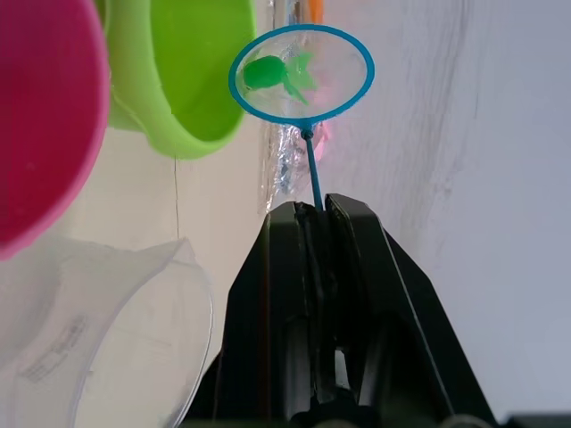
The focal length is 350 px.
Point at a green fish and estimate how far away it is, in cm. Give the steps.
Pixel: (266, 71)
Endpoints: (245, 83), (312, 78)
Apparent span = sqrt((312 - 245)^2 + (83 - 78)^2) = 67 px
Actual span ≈ 3.4 cm
Distance = focal length * actual span / apparent span = 350 * 3.4 / 67 = 17.8 cm
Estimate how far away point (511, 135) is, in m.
0.573
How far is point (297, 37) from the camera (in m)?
0.185
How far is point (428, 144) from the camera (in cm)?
60.3
